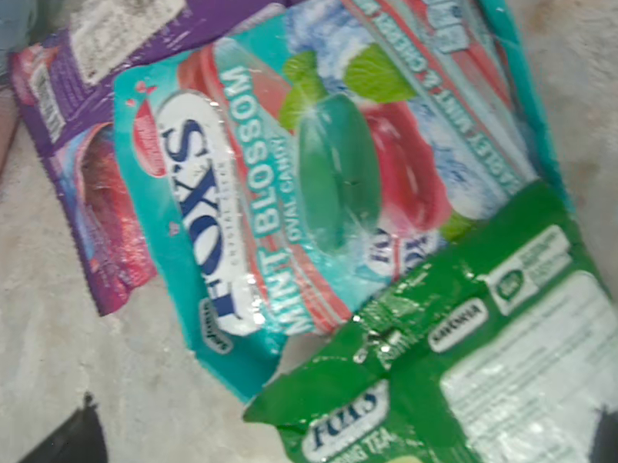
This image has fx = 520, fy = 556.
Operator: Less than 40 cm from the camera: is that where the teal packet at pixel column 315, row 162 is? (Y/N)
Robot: Y.
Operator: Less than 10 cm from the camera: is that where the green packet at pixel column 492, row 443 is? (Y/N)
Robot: N.
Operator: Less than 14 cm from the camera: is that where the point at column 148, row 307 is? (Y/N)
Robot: N.
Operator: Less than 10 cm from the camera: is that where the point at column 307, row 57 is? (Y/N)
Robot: N.
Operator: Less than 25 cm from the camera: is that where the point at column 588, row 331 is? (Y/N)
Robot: Y.
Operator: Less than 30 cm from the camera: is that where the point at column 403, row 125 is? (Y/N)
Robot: Y.
